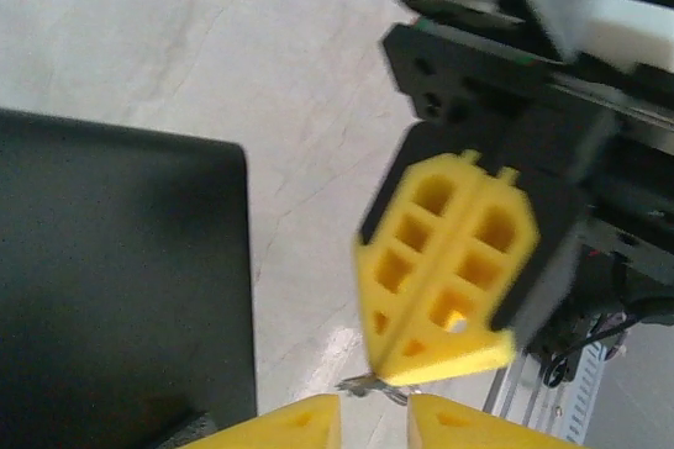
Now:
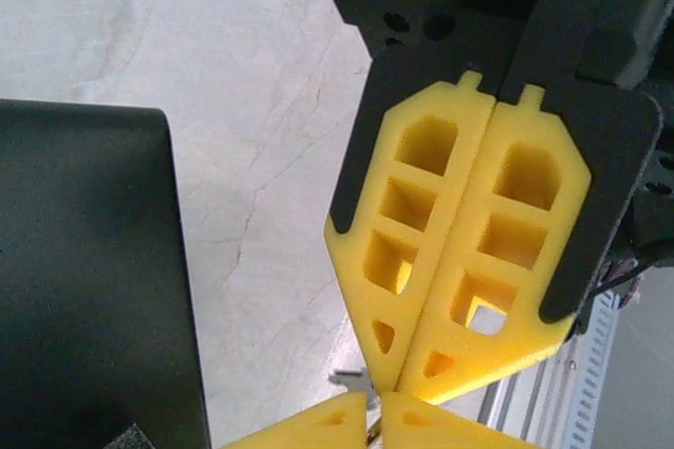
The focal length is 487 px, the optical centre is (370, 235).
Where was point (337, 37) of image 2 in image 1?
[366, 82]
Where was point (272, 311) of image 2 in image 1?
[283, 330]
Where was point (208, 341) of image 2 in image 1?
hidden
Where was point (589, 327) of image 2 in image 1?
[576, 375]
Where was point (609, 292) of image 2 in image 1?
[597, 344]
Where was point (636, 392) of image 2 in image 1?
[616, 443]
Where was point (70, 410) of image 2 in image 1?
[150, 396]
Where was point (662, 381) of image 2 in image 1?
[641, 434]
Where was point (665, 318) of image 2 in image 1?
[648, 373]
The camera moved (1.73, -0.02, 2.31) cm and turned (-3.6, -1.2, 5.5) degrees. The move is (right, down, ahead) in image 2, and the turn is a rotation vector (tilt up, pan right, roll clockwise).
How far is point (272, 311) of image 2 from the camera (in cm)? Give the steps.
Same point in image 1: (283, 330)
Lens distortion: small
Corrected for the turn = (283, 330) rotated by (3.6, 1.2, -5.5) degrees = (302, 306)
Disparity in x = 302 - 272 = 30 px
Pixels from centre = 302 - 370 = -68 px
Depth = (focal length * move right - pixels from centre * move ahead) / disparity = (487 * 1.73 - (-68) * 2.31) / 30 = (842.51 - (-157.08)) / 30 = 999.59 / 30 = 33.3 cm
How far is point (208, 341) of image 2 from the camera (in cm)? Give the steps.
Same point in image 1: hidden, so can't triangulate
Estimated depth ~ 30.1 cm
